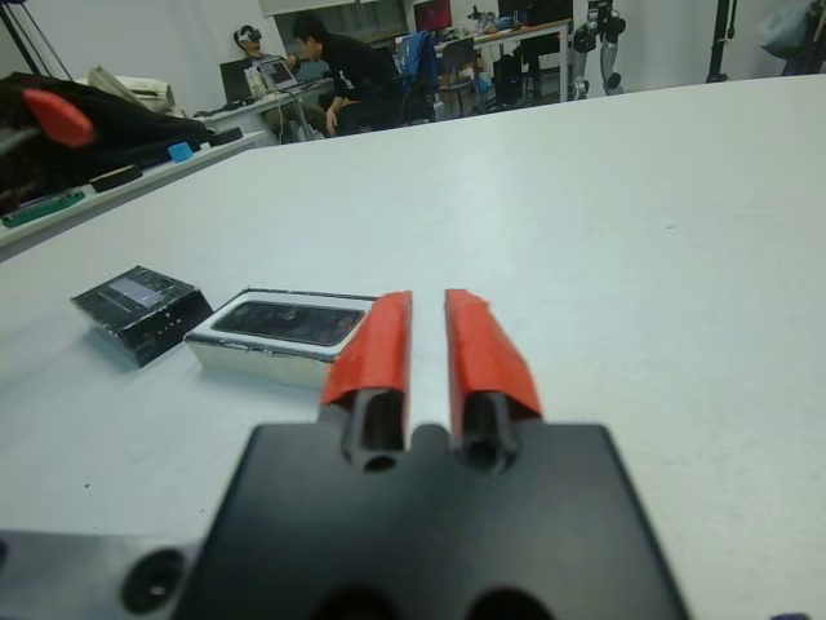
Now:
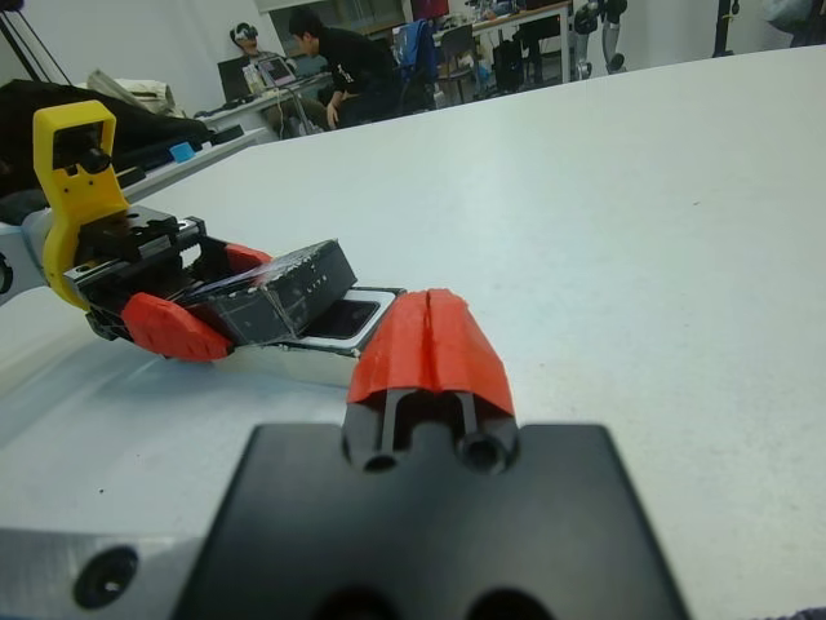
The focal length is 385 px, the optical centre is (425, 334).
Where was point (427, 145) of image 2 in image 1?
[426, 154]
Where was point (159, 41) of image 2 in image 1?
[162, 41]
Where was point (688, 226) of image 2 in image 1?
[677, 244]
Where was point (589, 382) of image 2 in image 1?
[576, 393]
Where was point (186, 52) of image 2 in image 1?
[189, 52]
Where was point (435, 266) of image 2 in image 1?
[430, 274]
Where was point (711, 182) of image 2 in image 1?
[701, 202]
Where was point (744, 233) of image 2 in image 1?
[731, 252]
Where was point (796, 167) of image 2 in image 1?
[784, 189]
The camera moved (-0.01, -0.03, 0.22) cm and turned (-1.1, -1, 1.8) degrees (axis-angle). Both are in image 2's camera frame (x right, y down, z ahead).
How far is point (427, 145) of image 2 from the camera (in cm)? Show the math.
In image 1: (426, 154)
Lens distortion: small
Without the rotation = (426, 154) rotated by (1.1, 1, -1.8) degrees = (427, 145)
Shift in x = 427 − 427 = 0 px, too small to triangulate
Depth ≈ 51.2 cm
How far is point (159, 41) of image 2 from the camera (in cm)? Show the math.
In image 1: (162, 41)
Lens distortion: small
Without the rotation = (162, 41) rotated by (1.1, 1, -1.8) degrees = (159, 41)
Shift in x = 159 − 159 = 0 px, too small to triangulate
Depth ≈ 237.1 cm
